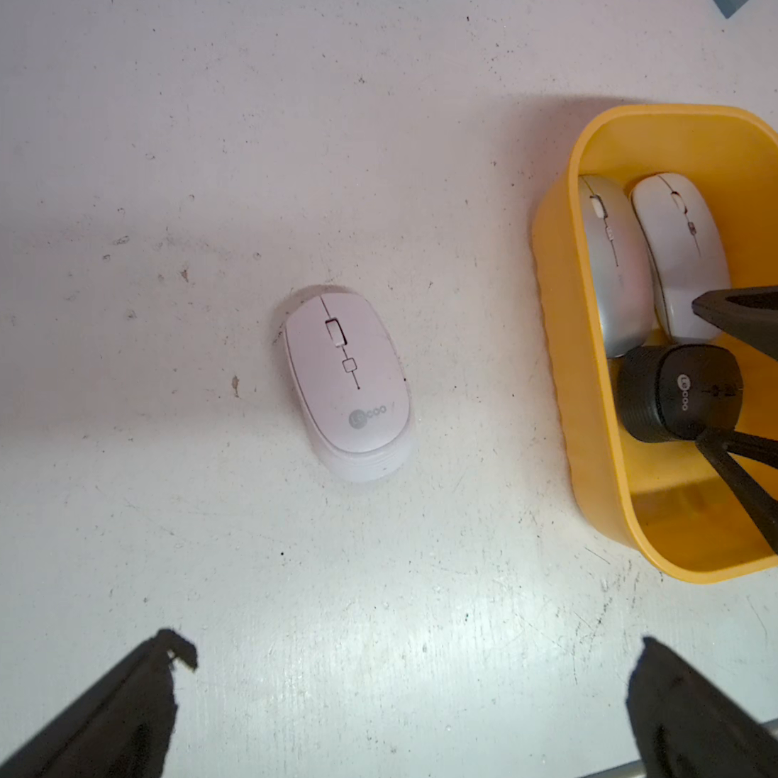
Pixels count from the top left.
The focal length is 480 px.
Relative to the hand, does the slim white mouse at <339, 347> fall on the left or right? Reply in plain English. The slim white mouse at <339, 347> lies to the gripper's left.
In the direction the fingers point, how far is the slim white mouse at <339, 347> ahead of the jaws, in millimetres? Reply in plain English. For the fingertips to be even with the slim white mouse at <339, 347>, the arm must advance 175 millimetres.
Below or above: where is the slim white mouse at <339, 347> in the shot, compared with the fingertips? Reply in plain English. In the shot, the slim white mouse at <339, 347> is above the fingertips.
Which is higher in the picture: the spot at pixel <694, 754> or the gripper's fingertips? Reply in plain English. The gripper's fingertips are higher in the picture.
